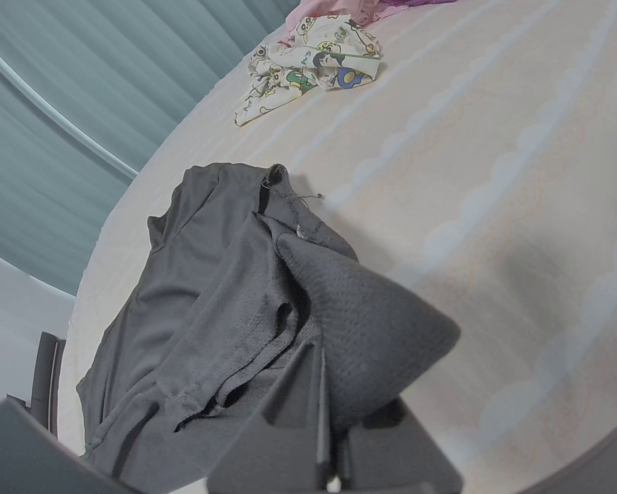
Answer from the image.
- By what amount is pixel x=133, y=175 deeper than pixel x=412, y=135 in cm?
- 121.4 centimeters
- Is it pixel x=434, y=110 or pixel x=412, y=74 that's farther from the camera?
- Pixel x=412, y=74
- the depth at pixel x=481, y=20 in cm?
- 14.7 centimeters
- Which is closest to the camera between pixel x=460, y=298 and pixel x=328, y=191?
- Pixel x=460, y=298
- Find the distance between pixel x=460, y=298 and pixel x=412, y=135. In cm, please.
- 11.6 centimeters
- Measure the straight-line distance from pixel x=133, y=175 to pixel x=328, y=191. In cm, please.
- 175.8 centimeters
